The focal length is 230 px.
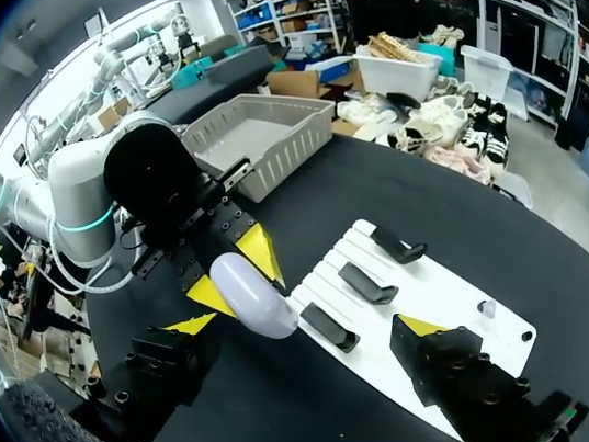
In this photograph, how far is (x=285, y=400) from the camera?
0.197 meters

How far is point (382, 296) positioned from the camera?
214 mm

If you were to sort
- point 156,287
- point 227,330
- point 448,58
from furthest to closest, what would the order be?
1. point 448,58
2. point 156,287
3. point 227,330

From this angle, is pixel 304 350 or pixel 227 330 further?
pixel 227 330

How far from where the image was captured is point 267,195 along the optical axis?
1.314 feet

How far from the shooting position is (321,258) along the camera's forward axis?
0.973 feet

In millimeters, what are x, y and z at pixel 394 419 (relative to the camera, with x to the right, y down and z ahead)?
(99, 202, 154)

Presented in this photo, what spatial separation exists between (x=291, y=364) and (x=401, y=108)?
94.0 centimetres

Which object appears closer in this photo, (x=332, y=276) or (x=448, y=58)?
(x=332, y=276)

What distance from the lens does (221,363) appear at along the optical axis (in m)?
0.241

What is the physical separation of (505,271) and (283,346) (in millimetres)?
301

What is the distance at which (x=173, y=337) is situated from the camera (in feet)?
0.216

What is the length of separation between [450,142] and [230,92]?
1105 millimetres

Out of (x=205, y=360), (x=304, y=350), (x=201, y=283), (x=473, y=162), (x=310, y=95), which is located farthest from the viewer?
(x=310, y=95)

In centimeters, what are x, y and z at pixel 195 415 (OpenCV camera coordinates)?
(-13.4, 24.8, 20.0)

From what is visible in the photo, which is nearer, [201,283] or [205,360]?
[205,360]

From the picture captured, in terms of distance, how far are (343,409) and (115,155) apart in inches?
11.84

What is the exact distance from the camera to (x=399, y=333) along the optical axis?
8.8 cm

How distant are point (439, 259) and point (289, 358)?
0.219 m

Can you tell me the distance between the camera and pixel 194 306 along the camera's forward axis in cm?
30.1

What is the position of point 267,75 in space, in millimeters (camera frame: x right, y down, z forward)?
(-181, -909, 1229)

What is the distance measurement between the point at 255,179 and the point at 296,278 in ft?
0.546

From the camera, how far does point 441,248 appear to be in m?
0.254
